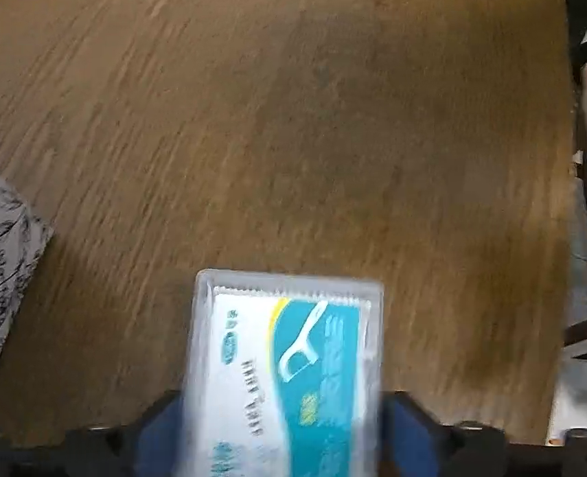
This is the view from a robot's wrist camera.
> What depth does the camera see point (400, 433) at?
approximately 11.9 cm
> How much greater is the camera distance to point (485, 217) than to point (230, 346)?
approximately 4.7 cm
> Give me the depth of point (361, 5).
approximately 22.3 cm
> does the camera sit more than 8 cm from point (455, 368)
yes
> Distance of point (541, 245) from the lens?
approximately 17.5 cm
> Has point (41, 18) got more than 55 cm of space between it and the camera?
no
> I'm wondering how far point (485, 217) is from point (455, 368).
approximately 5.7 cm
